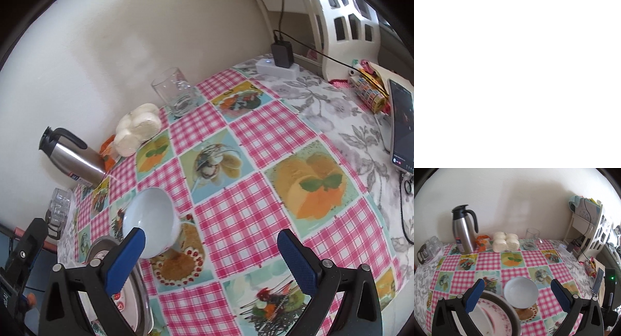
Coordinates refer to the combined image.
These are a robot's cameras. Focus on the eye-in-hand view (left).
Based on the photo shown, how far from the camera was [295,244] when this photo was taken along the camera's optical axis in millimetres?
81

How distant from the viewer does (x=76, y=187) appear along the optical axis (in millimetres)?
569

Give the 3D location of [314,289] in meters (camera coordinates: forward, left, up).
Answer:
(0.052, -0.051, -0.053)

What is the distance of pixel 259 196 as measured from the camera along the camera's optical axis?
0.726 ft

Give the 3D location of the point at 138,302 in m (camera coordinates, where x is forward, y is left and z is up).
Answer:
(0.163, 0.104, -0.174)

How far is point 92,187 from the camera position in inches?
17.71

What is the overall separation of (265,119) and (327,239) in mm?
232

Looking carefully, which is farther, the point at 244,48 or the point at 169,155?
the point at 244,48

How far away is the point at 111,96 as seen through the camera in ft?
1.30

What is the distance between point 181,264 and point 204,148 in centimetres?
21.5

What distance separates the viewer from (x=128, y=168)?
392 millimetres

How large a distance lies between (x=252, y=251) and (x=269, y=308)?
0.288ft

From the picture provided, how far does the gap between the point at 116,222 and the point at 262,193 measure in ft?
1.10

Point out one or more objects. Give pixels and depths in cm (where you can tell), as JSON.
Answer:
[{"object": "stacked plates", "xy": [137, 292], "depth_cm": 17.3}, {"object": "white bowl", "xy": [150, 219], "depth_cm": 25.4}, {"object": "charger", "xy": [282, 54], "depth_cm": 24.6}, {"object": "phone", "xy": [402, 127]}]

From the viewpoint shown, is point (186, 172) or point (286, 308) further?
point (186, 172)

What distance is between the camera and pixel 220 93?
1.200 ft

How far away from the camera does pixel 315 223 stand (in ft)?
0.57

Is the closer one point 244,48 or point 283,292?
point 283,292
